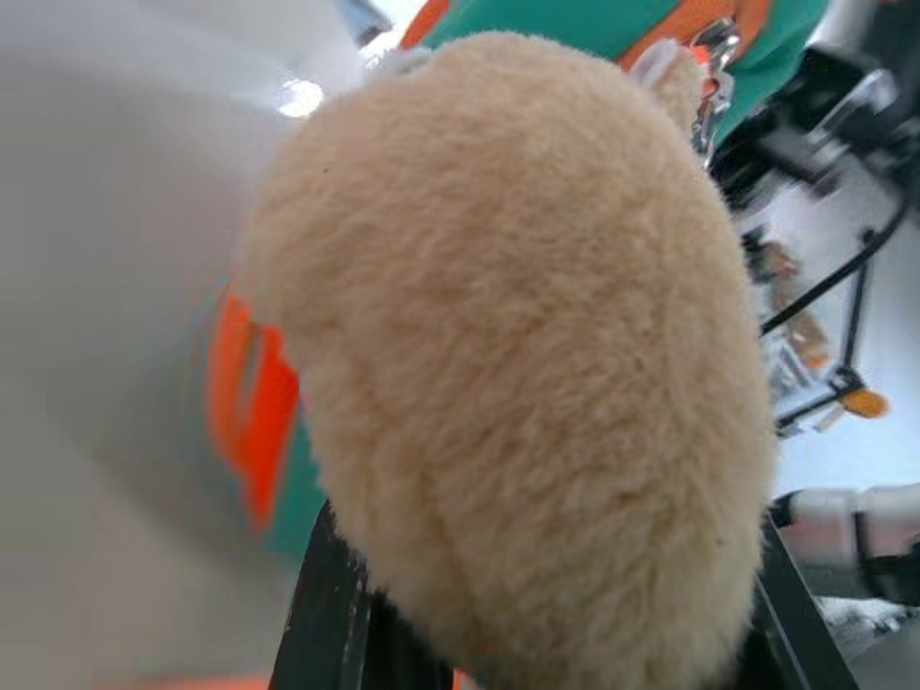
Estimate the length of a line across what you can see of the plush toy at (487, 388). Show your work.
Real span ≈ 5.0 cm
Opposite edges: (312, 436), (754, 317)
Apparent span = √((754 - 312)² + (436 - 317)²) = 458 px
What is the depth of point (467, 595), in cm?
5.8
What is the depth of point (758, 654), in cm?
6.1
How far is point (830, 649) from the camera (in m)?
0.060
